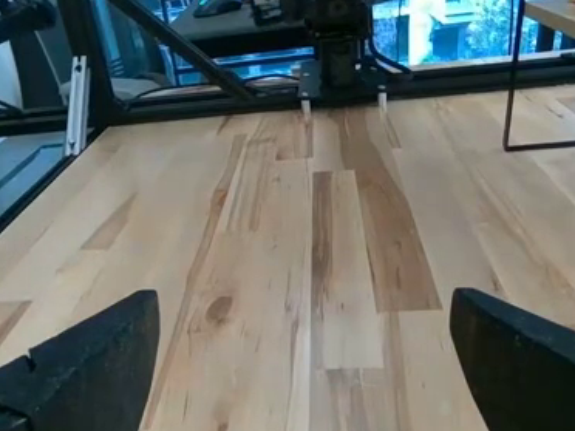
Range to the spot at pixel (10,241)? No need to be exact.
48 centimetres.
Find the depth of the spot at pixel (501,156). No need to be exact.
53 centimetres.
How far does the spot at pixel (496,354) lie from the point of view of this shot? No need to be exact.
9 centimetres.
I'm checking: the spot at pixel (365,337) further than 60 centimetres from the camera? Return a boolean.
False
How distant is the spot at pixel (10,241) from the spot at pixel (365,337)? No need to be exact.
36 centimetres.
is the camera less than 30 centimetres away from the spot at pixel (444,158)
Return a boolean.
False
